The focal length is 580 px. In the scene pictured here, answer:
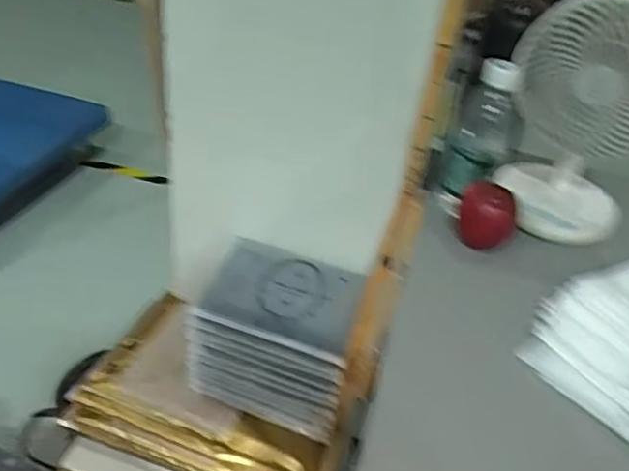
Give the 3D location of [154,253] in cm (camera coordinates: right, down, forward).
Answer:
(-43.3, 4.8, 157.4)

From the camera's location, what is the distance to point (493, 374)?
0.605 metres

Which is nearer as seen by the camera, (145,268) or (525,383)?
(525,383)

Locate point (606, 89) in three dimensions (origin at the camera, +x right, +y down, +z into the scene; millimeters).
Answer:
(286, -143, 552)

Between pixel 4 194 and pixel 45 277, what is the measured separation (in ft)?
0.780

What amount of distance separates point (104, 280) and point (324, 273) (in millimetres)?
913

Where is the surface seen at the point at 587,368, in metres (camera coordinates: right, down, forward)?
(0.231, 0.112, 0.486)

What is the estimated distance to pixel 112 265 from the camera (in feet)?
5.067

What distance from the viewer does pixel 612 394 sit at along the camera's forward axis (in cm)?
46.9

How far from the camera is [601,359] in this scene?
0.493 m

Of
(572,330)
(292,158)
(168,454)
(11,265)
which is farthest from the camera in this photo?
(11,265)

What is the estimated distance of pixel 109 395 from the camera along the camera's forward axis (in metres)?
0.792

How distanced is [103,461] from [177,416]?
108mm

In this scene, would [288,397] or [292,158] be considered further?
[292,158]

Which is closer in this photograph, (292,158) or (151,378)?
(151,378)

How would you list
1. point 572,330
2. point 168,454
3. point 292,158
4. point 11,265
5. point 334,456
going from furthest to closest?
point 11,265 > point 292,158 > point 168,454 > point 334,456 > point 572,330

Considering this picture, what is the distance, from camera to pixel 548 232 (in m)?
0.612

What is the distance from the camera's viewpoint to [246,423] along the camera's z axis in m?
0.823

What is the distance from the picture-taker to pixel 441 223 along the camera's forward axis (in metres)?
0.654

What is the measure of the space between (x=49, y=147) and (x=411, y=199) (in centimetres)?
135.2

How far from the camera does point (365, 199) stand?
115.9 cm

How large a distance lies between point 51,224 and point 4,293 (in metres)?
0.203

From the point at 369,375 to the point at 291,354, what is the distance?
25.5cm
